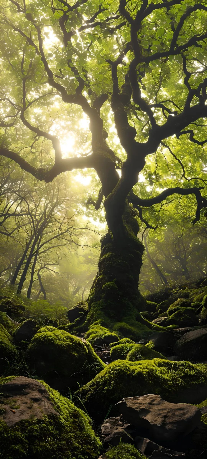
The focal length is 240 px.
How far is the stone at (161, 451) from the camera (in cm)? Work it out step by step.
Opposite edges: (135, 438), (185, 458)
Real size ≈ 40.6 cm
Size in the image = √((185 - 135)² + (458 - 438)²) = 54 px
Distance = focal length × real size / size in the image = 240 × 40.6 / 54 = 180.4 cm
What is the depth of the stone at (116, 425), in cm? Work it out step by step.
Opposite edges: (101, 434), (129, 424)
Real size ≈ 26.7 cm
Size in the image = √((129 - 101)² + (434 - 424)²) = 30 px
Distance = focal length × real size / size in the image = 240 × 26.7 / 30 = 213.6 cm
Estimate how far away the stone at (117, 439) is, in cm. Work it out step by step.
Opposite edges: (103, 443), (132, 438)
Real size ≈ 24.5 cm
Size in the image = √((132 - 103)² + (443 - 438)²) = 29 px
Distance = focal length × real size / size in the image = 240 × 24.5 / 29 = 202.8 cm
